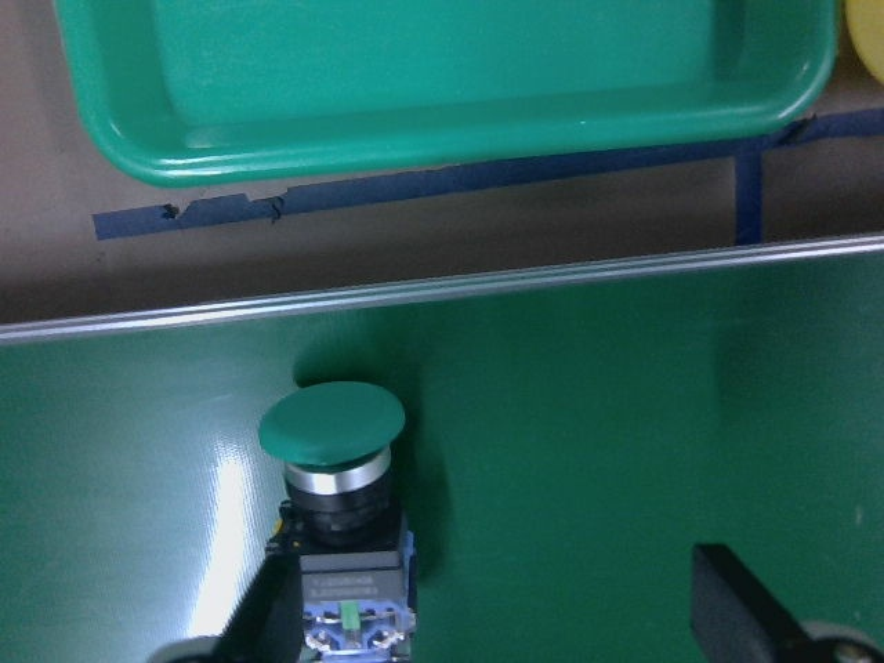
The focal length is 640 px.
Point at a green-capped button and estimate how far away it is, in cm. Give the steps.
Position in the image: (326, 424)
Endpoints: (260, 434), (404, 413)
Apparent size = √((404 - 260)² + (434 - 413)²) = 146 px
True size ≈ 4.0 cm
Distance from the camera = focal length · true size / apparent size = 640 · 4.0 / 146 = 17.5 cm
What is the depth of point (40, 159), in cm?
23.7
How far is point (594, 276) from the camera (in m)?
0.182
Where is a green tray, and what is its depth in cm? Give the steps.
Position in the image: (218, 90)
Endpoints: (76, 92), (818, 92)
Apparent size = 818 - 76 = 742 px
True size ≈ 24.5 cm
Distance from the camera = focal length · true size / apparent size = 640 · 24.5 / 742 = 21.1 cm
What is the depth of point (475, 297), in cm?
18.3
